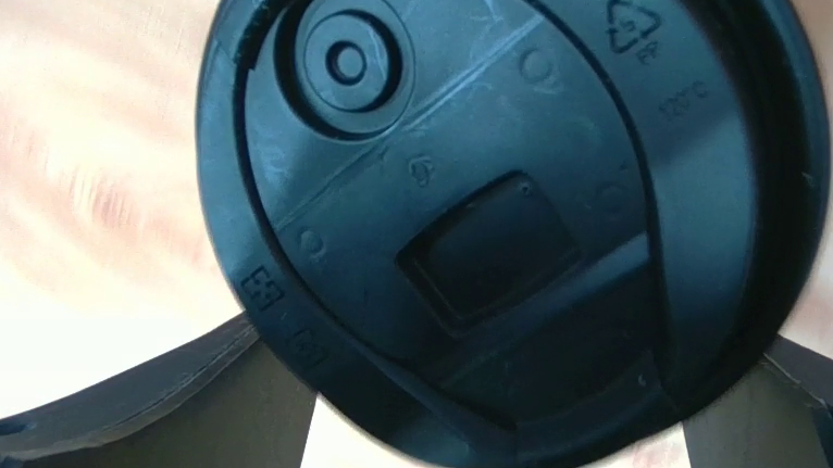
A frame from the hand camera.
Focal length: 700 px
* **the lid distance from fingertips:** 76 millimeters
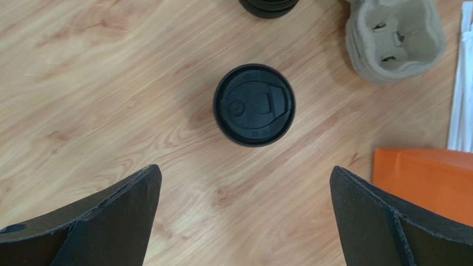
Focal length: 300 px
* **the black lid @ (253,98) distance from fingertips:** 173 millimeters
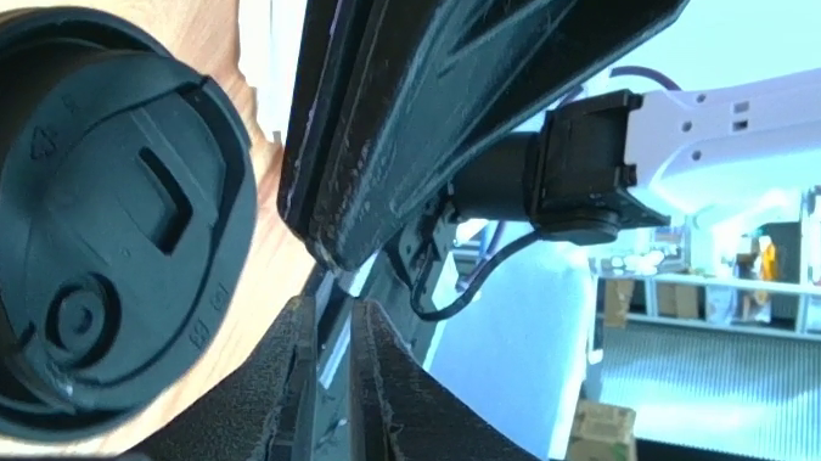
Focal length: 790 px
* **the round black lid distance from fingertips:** 54 millimeters
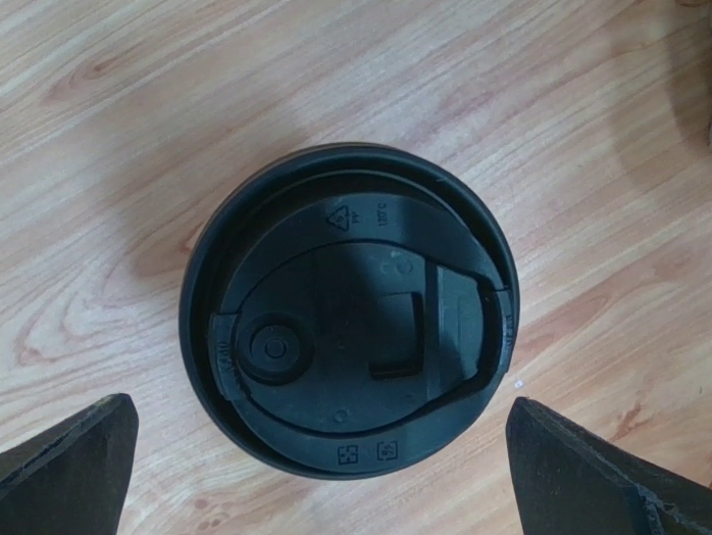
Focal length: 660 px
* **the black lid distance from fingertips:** 27 millimeters
